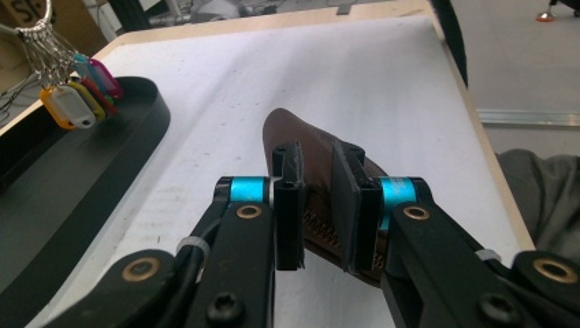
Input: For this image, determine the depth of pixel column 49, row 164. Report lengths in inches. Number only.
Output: 11.7
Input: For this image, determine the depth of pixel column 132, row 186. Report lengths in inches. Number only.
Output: 10.1
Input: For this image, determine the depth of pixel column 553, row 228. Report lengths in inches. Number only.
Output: 10.7
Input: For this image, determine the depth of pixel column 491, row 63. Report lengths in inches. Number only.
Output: 57.3
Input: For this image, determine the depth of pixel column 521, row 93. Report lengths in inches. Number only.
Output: 50.0
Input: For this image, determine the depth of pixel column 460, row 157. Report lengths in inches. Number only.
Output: 8.7
